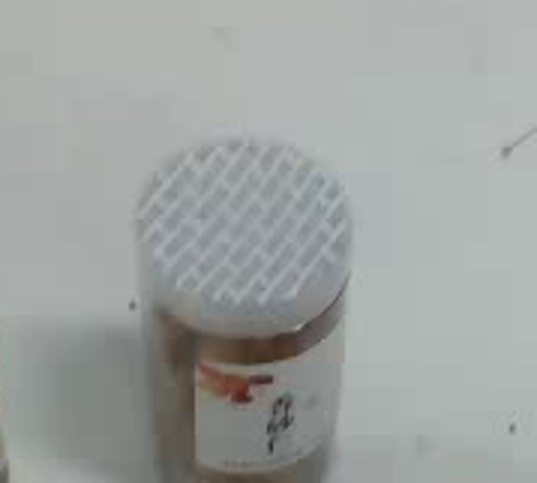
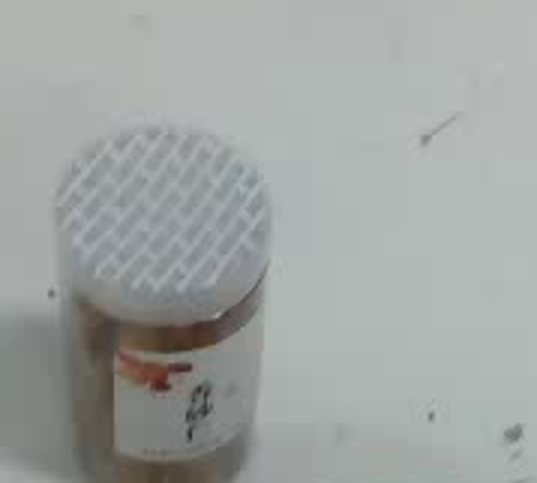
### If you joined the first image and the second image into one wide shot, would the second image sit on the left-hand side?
no

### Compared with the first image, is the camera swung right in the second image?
yes

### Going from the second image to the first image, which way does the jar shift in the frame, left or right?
right

